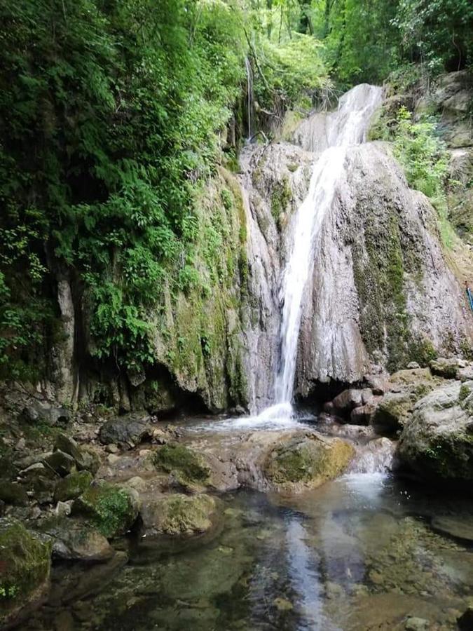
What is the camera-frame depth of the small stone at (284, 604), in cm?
328.7
